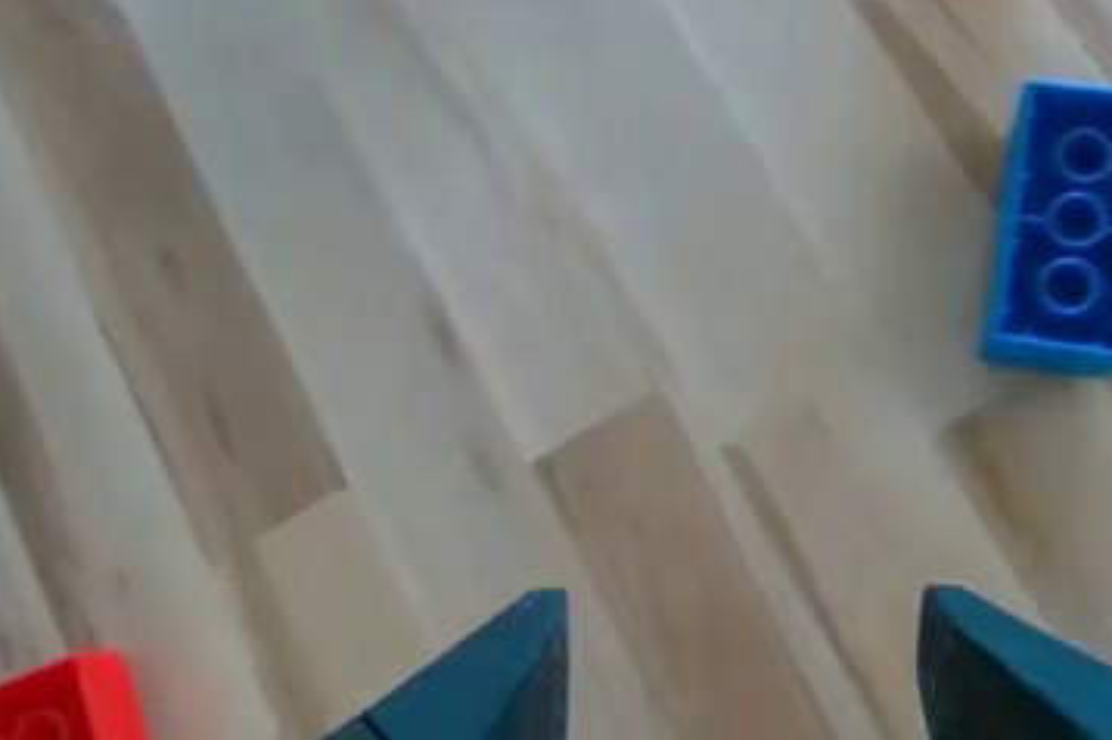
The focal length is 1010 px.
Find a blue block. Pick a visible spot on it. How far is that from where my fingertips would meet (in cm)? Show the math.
Where the fingertips would meet: pixel (756, 629), depth ≈ 10.9 cm
Blue block: pixel (1085, 153), depth ≈ 23.6 cm
Forward = object depth − fingertip depth = 23.6 − 10.9 = 12.7 cm
Right of the fingertips ≈ 9.0 cm
Down from the fingertips ≈ -9.0 cm
Total distance = √(forward² + right² + down²) = √(12.7² + 9.0² + (-9.0)²) = 18.0 cm
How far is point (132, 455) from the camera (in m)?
0.272
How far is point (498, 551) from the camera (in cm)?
25.9
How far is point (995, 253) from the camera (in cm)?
23.5
